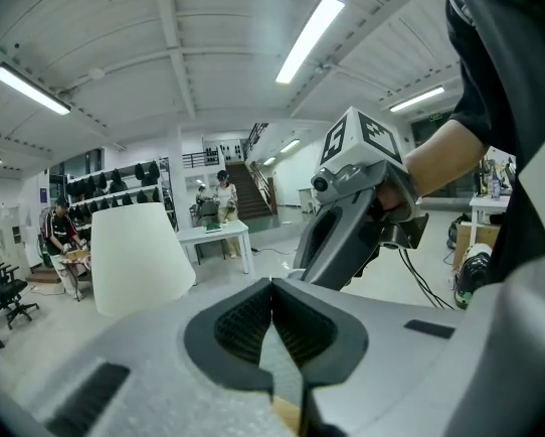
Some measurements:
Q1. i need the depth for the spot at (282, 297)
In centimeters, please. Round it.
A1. That's 10 cm.

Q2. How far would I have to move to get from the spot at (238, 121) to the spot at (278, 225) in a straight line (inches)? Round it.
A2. About 98 in apart.

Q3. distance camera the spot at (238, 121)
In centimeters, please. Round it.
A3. Its depth is about 273 cm.

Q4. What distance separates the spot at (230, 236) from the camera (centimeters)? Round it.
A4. Maybe 143 cm.

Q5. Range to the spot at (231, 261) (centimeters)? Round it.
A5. The spot at (231, 261) sits about 260 cm away.

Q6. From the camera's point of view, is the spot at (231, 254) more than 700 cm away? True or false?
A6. false

